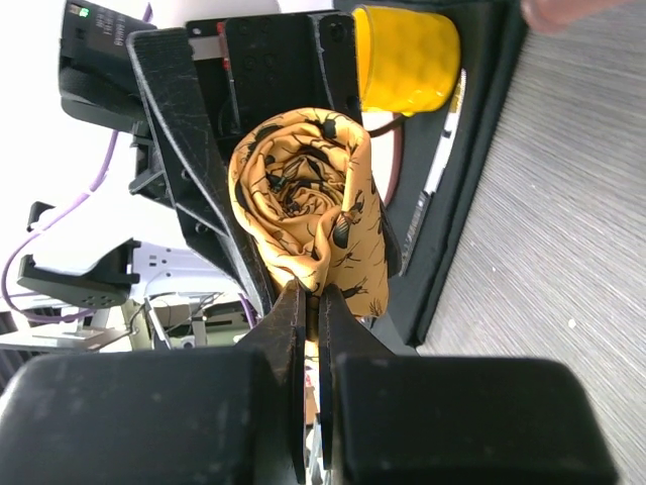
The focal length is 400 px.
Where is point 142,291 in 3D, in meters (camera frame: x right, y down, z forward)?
(-0.228, 0.062, 0.494)

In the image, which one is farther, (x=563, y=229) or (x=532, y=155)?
(x=532, y=155)

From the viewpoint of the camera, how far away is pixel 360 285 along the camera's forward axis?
15.3cm

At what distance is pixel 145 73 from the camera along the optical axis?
15.5cm

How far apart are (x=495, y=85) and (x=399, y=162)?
0.169 metres

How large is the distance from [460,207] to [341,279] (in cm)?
23.8

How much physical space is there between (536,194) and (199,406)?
29.0cm

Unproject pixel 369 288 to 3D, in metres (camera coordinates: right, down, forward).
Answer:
(0.018, 0.018, 0.157)

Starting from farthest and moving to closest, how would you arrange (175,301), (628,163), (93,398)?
(175,301)
(628,163)
(93,398)

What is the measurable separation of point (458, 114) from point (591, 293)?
0.179 m

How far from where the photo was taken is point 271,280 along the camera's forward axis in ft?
0.508

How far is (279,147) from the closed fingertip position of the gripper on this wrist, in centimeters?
5.8

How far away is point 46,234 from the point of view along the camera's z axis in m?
0.394

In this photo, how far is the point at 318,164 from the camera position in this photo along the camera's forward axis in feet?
0.521

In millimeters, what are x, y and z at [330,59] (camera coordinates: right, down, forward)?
(3, -85, 183)

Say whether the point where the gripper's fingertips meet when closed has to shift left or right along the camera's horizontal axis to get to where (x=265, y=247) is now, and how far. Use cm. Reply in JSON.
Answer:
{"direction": "left", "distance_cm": 1.8}

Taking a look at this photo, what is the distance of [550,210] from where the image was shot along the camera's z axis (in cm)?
26.2

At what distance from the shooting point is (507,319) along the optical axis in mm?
309

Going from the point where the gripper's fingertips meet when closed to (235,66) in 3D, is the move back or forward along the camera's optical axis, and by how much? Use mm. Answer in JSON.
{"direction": "forward", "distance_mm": 32}

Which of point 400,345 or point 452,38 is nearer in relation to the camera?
point 452,38

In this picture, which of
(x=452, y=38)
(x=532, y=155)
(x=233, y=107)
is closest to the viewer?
(x=233, y=107)

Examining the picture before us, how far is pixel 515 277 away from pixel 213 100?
0.805ft

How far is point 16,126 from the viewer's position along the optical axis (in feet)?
2.235

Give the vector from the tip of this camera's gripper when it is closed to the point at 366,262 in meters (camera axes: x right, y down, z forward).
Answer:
(0.019, -0.010, 0.002)

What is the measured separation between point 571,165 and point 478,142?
0.087 m

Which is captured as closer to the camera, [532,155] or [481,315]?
[532,155]

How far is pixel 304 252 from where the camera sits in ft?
0.447
